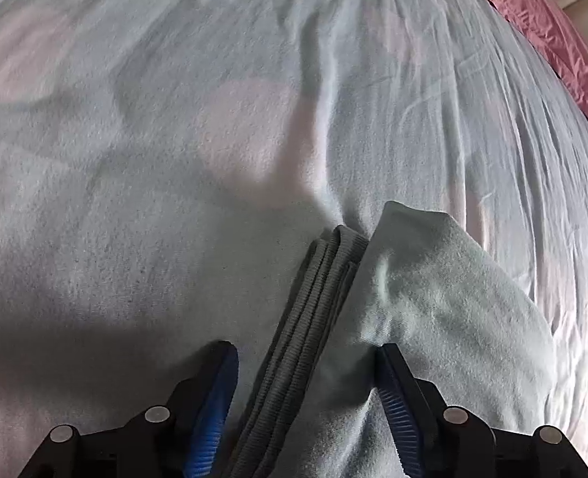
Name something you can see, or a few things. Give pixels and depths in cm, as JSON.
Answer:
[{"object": "grey ribbed hem", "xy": [299, 346], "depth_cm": 13.3}, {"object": "folded pale mint-green garment", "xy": [421, 329], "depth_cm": 13.1}]

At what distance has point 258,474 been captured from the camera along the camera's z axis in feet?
0.356

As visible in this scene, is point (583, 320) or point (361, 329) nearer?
point (361, 329)

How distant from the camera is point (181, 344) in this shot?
11.9 cm

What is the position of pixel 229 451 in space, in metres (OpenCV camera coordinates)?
(-0.026, 0.084, 0.113)

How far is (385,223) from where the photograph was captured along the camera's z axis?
0.490 ft

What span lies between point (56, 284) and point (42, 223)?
0.025 m

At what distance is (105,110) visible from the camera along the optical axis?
13.0 centimetres

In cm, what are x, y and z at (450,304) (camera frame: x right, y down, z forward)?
(7.1, 2.9, 13.9)

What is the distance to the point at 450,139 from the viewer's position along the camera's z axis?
0.772 feet

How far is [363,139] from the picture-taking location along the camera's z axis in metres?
0.191

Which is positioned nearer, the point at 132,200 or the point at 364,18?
the point at 132,200

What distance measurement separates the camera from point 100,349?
10.5 centimetres

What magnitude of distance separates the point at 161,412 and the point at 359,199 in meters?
0.140

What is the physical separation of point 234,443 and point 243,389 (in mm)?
23

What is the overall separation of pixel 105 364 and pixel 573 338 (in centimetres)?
42.0

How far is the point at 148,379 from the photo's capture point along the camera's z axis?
4.32 inches
